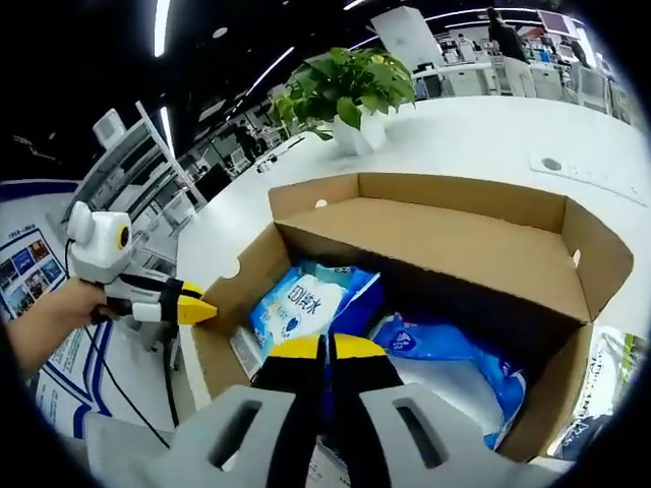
What's the depth of the spot at pixel (212, 156) in this frame, in cm?
Answer: Maybe 535.2 centimetres.
Give me the range from the camera to the spot at pixel (309, 209). In cm, please.
Answer: Looks like 27.7 centimetres.
Estimate, in the real 3D scene, the distance from the spot at pixel (212, 156) to the spot at pixel (145, 234). In cm, please.
Answer: About 478.2 centimetres.
What is the depth value of the spot at pixel (161, 343), in cm?
Answer: 145.8 centimetres, roughly.
Work out how far the spot at pixel (487, 309) is from the camera's viewpoint. In cm, please.
Answer: 8.4 centimetres or so.
Would the spot at pixel (359, 248) be farther from the viewpoint than the spot at pixel (235, 298)?
Answer: no
What's the camera depth reading for the spot at pixel (145, 234), in cm?
Answer: 156.5 centimetres or so.
